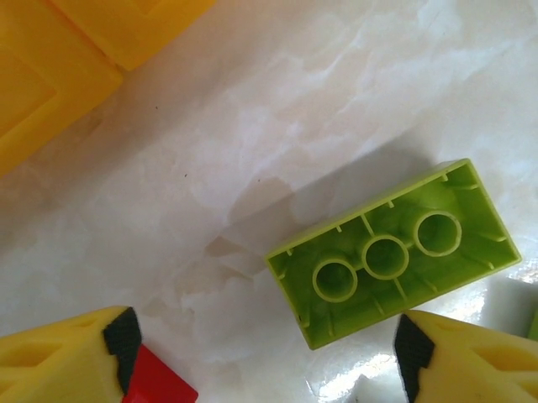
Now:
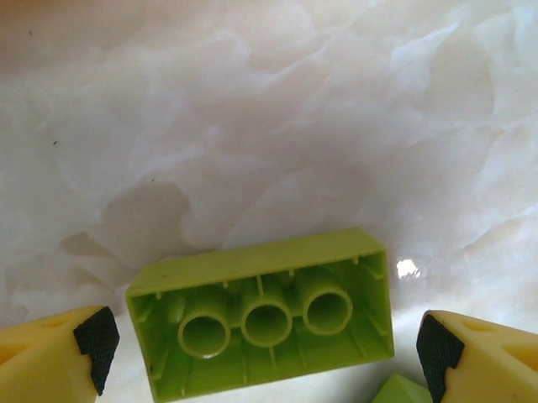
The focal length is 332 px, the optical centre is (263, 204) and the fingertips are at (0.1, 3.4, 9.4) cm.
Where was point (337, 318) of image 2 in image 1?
[449, 239]
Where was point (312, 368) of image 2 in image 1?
[442, 290]
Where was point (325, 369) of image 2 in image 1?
[456, 288]
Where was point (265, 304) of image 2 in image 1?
[378, 240]
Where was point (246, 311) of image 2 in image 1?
[364, 249]
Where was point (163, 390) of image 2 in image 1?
[315, 337]
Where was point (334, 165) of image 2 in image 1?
[402, 120]
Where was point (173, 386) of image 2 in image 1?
[322, 332]
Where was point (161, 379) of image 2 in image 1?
[310, 327]
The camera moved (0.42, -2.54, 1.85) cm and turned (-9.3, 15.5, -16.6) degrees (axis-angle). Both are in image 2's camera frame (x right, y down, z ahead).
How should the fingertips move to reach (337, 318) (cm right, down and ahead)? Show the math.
Same point in image 1: (449, 239)
Lens distortion: small
Without the rotation = (449, 239) rotated by (9.3, -15.5, 16.6) degrees = (336, 218)
Disparity in y = 218 - 318 = -100 px
Pixels from centre = 218 - 204 = 14 px
Depth = (focal length * move down - pixels from centre * move ahead) / disparity = (332 * (-2.54) - 14 * 1.85) / (-100) = (-843.28 - 25.9) / (-100) = -869.18 / (-100) = 8.7 cm
Right of the camera = (x - centre x) * depth / focal length = (337 - 263) * 8.7 / 332 = 1.9 cm
Down from the camera = (y - centre y) * depth / focal length = (318 - 204) * 8.7 / 332 = 3.0 cm
Offset = (right, down, depth) - fingertips = (1.9, 3.0, 8.7) - (0.1, 3.4, 9.4) = (1.8, -0.4, -0.7) cm
Would the fingertips close on that exact spot? yes
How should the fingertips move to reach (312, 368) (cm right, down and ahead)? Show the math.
Same point in image 1: (442, 290)
Lens distortion: small
Without the rotation = (442, 290) rotated by (9.3, -15.5, 16.6) degrees = (316, 259)
Disparity in y = 259 - 368 = -109 px
Pixels from centre = 259 - 204 = 55 px
Depth = (focal length * move down - pixels from centre * move ahead) / disparity = (332 * (-2.54) - 55 * 1.85) / (-109) = (-843.28 - 101.75) / (-109) = -945.03 / (-109) = 8.7 cm
Right of the camera = (x - centre x) * depth / focal length = (312 - 263) * 8.7 / 332 = 1.3 cm
Down from the camera = (y - centre y) * depth / focal length = (368 - 204) * 8.7 / 332 = 4.3 cm
Offset = (right, down, depth) - fingertips = (1.3, 4.3, 8.7) - (0.1, 3.4, 9.4) = (1.2, 0.9, -0.7) cm
Would the fingertips close on that exact spot? yes
